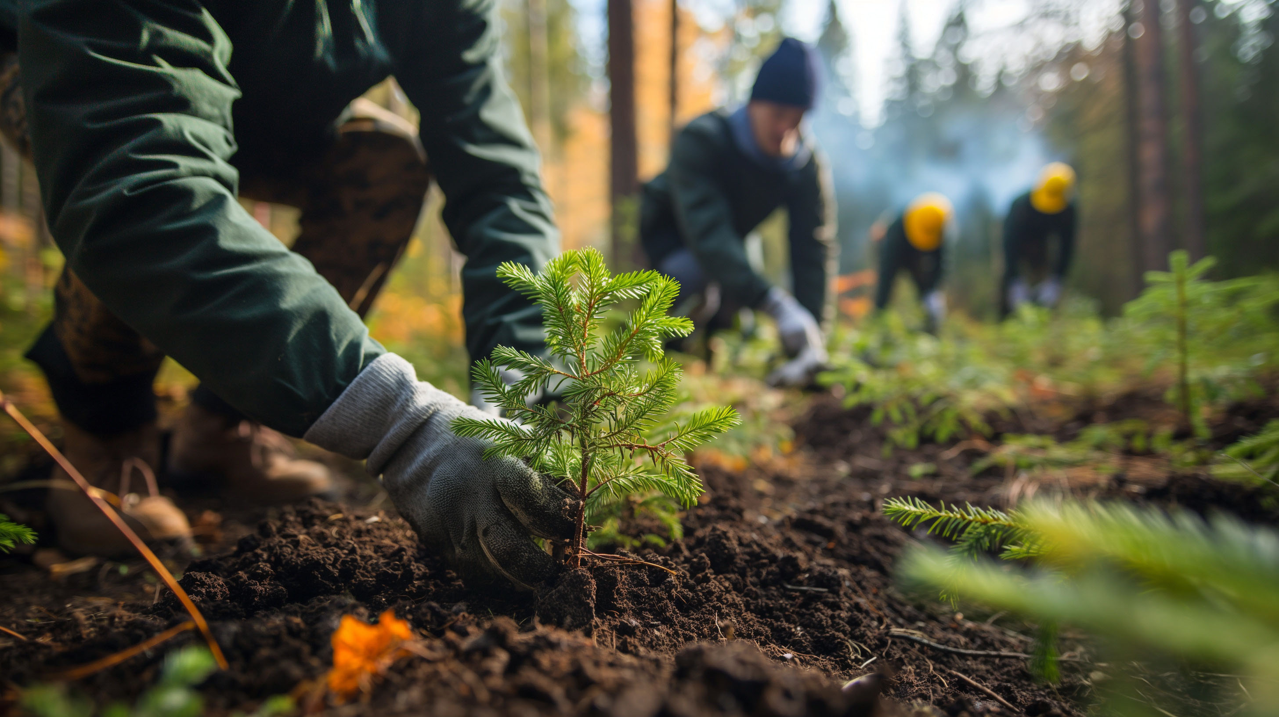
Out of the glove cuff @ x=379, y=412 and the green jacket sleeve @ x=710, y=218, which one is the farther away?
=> green jacket sleeve
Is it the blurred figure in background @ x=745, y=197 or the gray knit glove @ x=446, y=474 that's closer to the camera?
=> gray knit glove
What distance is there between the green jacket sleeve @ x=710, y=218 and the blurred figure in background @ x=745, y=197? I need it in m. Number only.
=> 0.271
